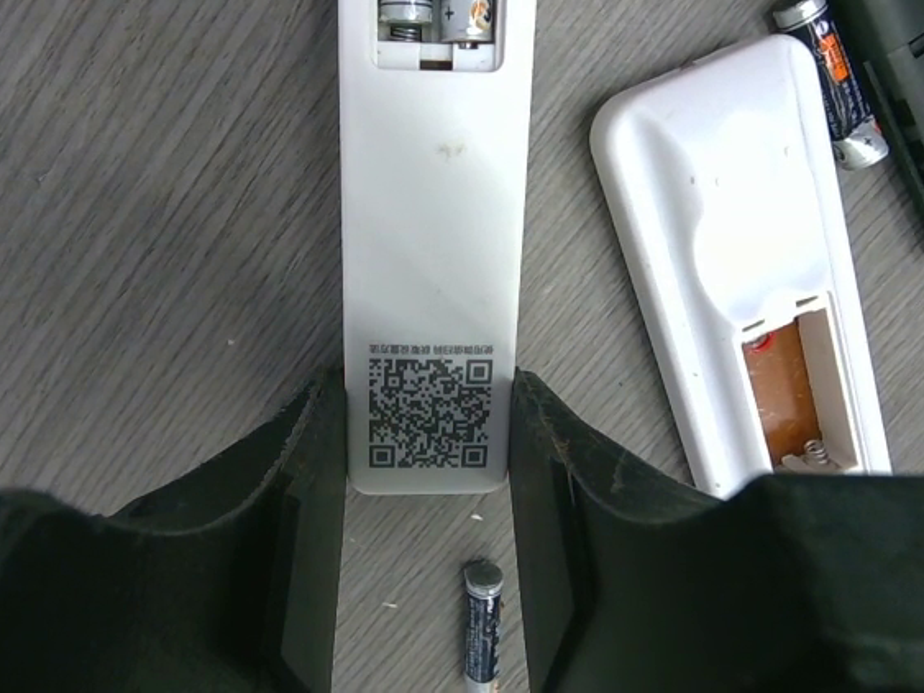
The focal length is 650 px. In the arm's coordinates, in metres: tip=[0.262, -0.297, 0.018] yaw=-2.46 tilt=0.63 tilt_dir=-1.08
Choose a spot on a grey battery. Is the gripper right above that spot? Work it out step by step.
Grey battery: pixel (859, 143)
Where the gripper would land: (428, 381)
Error right in the image ≈ 0.099 m
Error up in the image ≈ 0.054 m
Image right, in the arm's axes = (cos(yaw), sin(yaw)) = (cos(-2.46), sin(-2.46)) = (-0.777, -0.630)
Image up, in the arm's axes = (-sin(yaw), cos(yaw)) = (0.630, -0.777)
Move = error right × image right + error up × image up = 0.099 × (-0.777, -0.630) + 0.054 × (0.630, -0.777) = (-0.043, -0.104) m
New position = tip + move = (0.262, -0.297) + (-0.043, -0.104) = (0.219, -0.401) m
Distance to move = √((-0.043)² + (-0.104)²) = 0.113 m
Lined up (within 0.02 m)? 0.113 ≥ 0.02, so no
